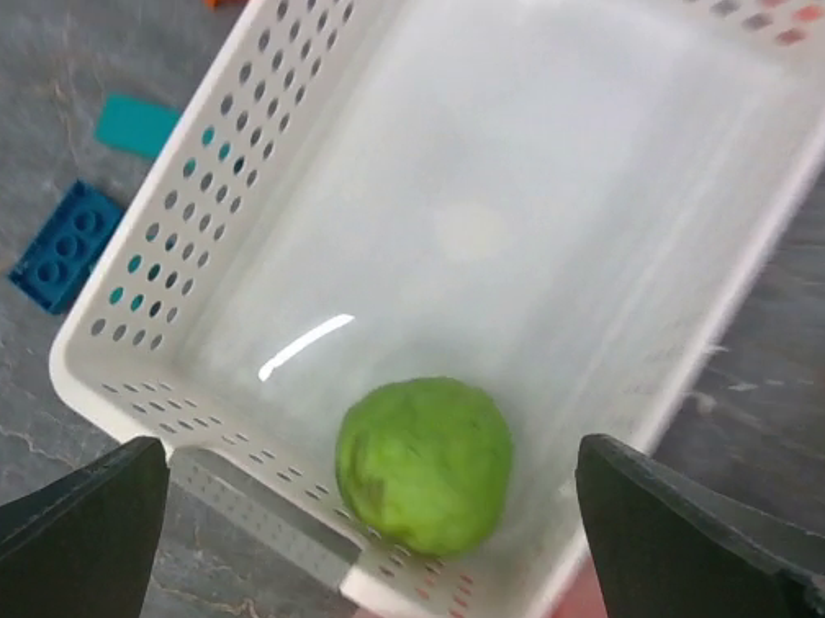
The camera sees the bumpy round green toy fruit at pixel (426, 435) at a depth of ten inches.
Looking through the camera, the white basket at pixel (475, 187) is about thirteen inches away.
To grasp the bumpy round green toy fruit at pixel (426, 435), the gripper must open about three inches.
